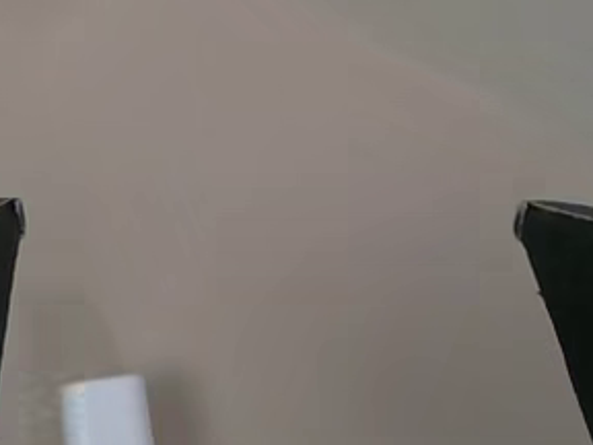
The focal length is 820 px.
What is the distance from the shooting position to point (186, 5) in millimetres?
306

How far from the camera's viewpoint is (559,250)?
0.099 metres

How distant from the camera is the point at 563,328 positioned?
0.099 meters

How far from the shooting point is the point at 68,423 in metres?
0.215

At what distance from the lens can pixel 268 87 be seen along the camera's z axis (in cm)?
30.8

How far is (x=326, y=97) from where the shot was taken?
1.031 feet

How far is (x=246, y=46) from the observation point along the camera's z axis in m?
0.310

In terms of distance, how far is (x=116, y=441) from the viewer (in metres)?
0.212
